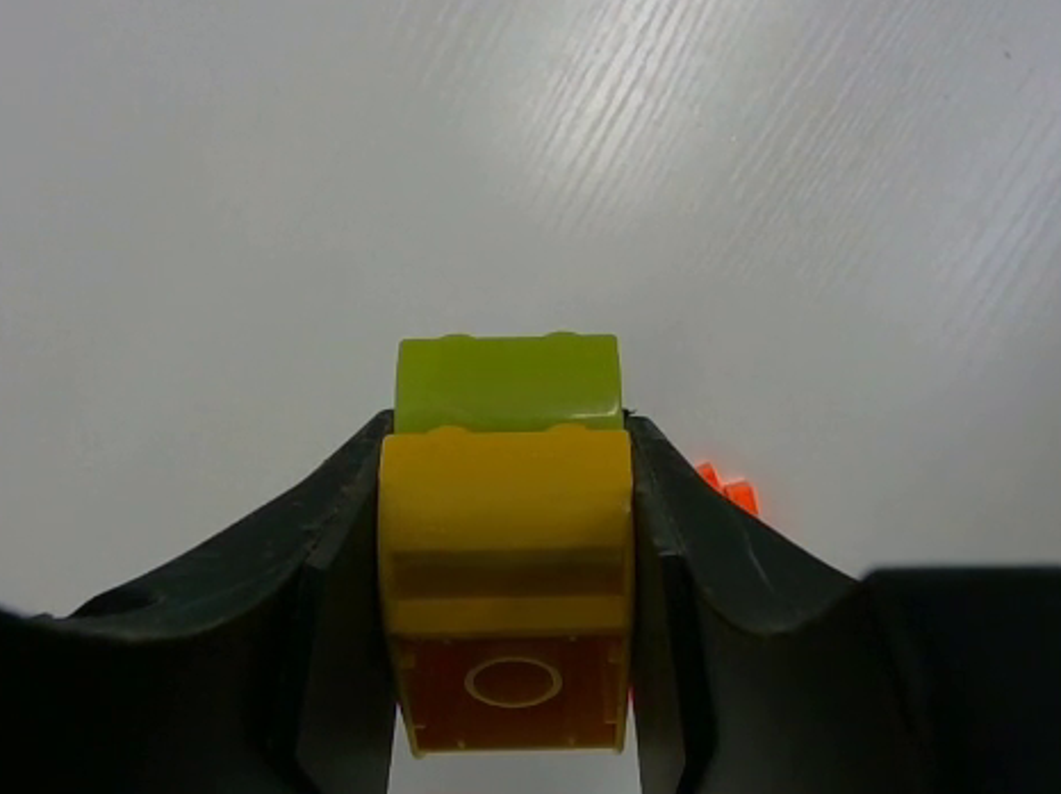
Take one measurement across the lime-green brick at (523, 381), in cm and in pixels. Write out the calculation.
Actual size ≈ 3.1 cm
Endpoints: (396, 384), (619, 380)
Apparent size = √((619 − 396)² + (384 − 380)²) = 223 px
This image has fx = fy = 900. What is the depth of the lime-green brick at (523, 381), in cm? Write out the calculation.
Distance = focal length × actual size / apparent size = 900 × 3.1 / 223 = 12.5 cm
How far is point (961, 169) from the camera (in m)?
0.276
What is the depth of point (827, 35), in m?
0.274
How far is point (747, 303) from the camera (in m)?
0.282
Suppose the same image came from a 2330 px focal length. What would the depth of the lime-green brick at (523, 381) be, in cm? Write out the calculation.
Distance = focal length × actual size / apparent size = 2330 × 3.1 / 223 = 32.4 cm
